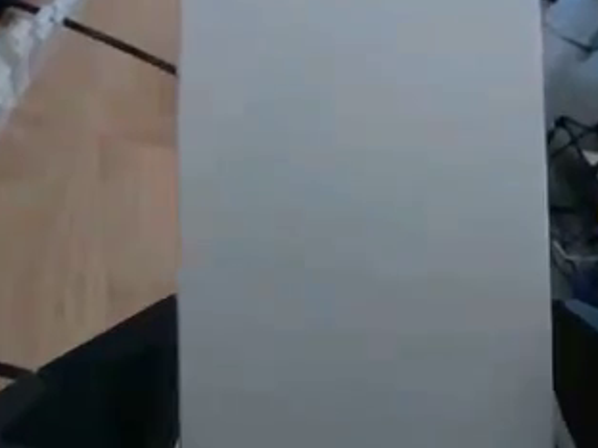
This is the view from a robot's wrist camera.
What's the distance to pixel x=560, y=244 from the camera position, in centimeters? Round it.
Roughly 237cm from the viewpoint.
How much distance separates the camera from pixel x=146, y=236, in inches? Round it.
Close to 11in.
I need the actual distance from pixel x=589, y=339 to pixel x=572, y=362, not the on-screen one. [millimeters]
Around 6mm, point to point.
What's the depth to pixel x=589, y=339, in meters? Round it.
It's 0.09m away.
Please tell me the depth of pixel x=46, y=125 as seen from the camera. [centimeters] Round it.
Roughly 28cm.
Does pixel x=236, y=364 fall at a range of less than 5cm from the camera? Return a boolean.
false
